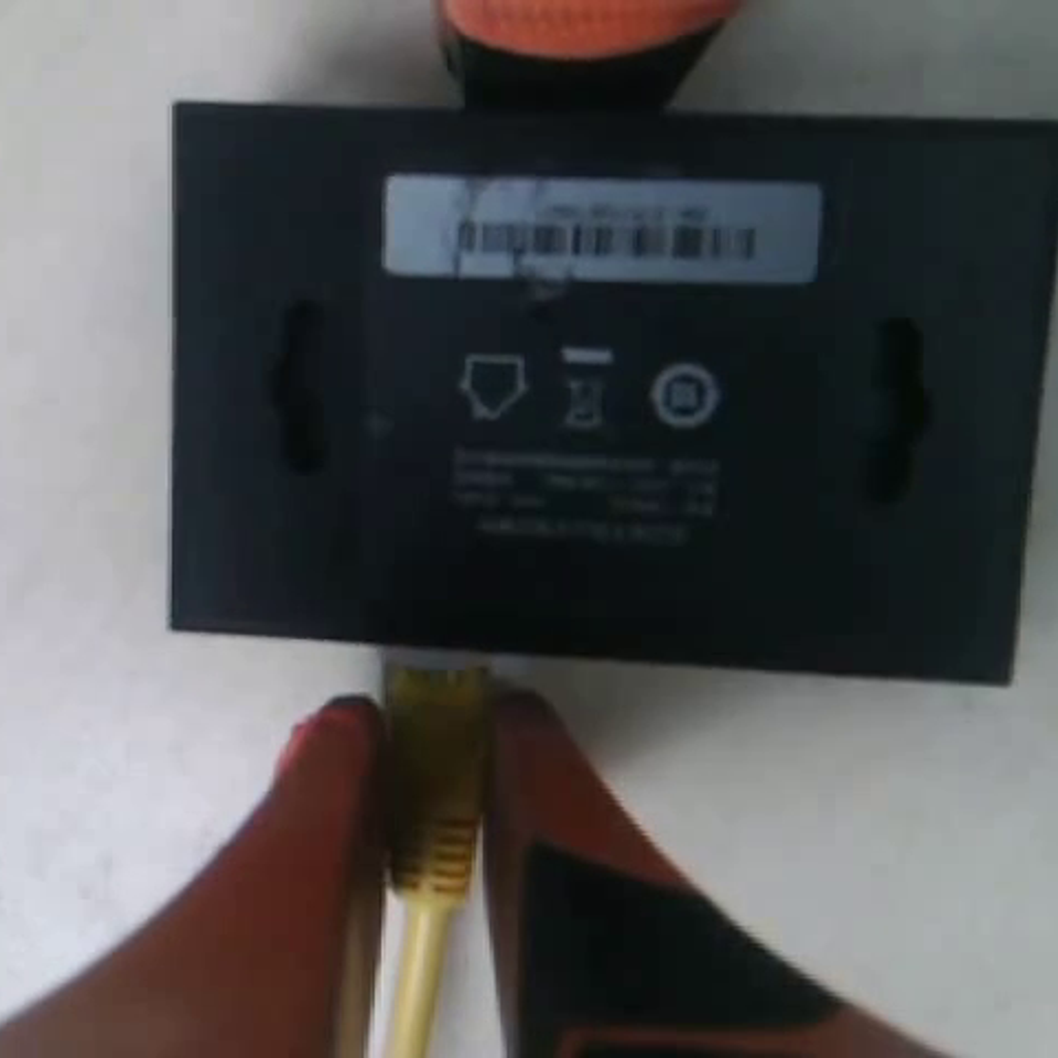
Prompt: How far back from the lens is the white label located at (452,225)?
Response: 10.5 cm

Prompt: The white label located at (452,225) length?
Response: 4.1 cm

